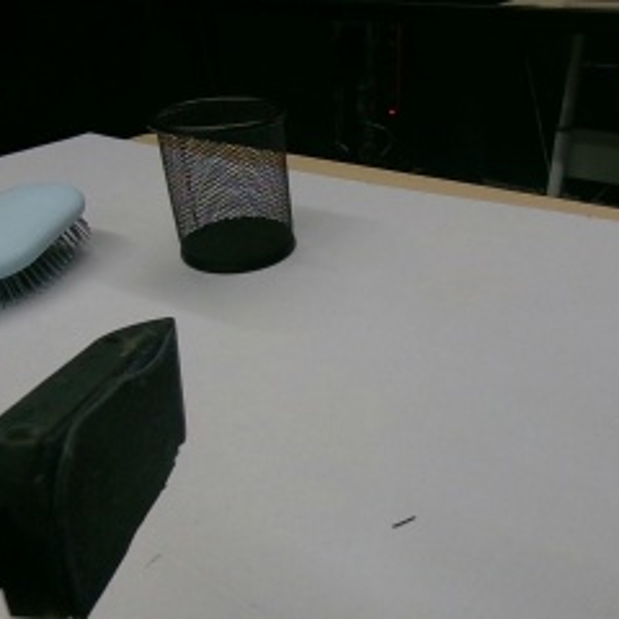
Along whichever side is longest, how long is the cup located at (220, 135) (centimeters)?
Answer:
Along its longest axis, the cup located at (220, 135) measures 12.3 centimetres.
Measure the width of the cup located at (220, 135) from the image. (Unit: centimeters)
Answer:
The width of the cup located at (220, 135) is 7.6 centimetres.
